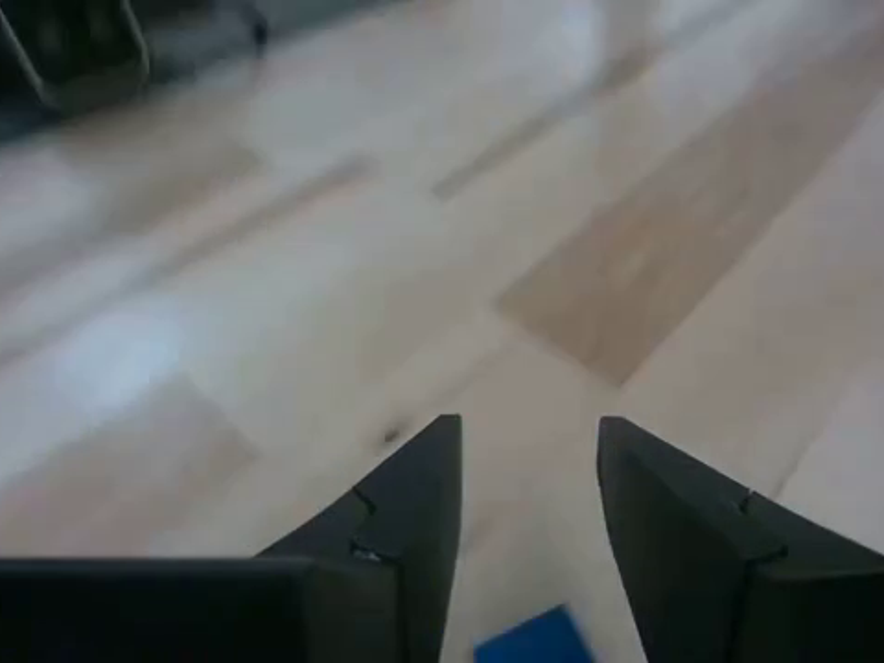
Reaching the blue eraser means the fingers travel 0.2 cm right, 4.2 cm down and 0.5 cm back.
